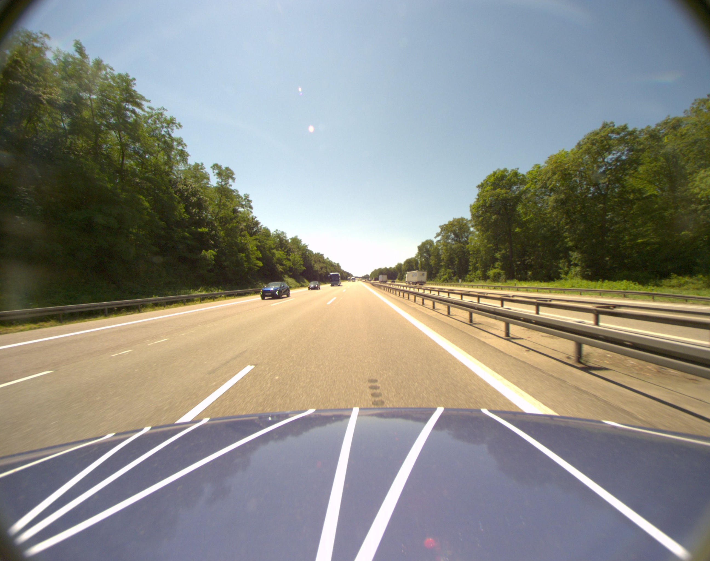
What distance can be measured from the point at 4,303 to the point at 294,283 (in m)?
49.5

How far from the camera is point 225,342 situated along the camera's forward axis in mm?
7116

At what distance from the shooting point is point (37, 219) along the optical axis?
13631mm

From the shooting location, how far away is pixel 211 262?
28.8 m

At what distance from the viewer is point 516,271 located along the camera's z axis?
62230 mm

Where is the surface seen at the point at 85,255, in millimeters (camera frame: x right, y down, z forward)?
(-17135, -1720, 15780)

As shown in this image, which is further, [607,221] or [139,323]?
[607,221]

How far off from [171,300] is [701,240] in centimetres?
5462

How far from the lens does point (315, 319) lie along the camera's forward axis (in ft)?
35.0

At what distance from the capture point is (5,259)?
42.6 ft

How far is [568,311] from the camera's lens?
684 centimetres

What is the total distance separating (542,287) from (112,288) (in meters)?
42.1

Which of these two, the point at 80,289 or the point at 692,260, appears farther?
the point at 692,260

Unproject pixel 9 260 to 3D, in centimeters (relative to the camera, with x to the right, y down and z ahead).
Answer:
(-1825, -118, 1312)

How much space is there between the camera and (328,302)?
18124mm

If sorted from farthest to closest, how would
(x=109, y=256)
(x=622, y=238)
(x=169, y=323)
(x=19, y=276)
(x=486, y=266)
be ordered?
(x=486, y=266) > (x=622, y=238) > (x=109, y=256) > (x=19, y=276) > (x=169, y=323)

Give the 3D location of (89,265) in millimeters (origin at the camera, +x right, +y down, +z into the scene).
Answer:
(-18070, -1235, 16916)

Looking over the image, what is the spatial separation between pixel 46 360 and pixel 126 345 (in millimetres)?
1426

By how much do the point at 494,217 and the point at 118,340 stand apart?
71.0 m

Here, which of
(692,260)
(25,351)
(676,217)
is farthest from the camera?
(676,217)

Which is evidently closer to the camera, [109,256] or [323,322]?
[323,322]

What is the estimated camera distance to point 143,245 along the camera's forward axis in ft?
73.4

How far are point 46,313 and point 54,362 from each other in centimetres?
769
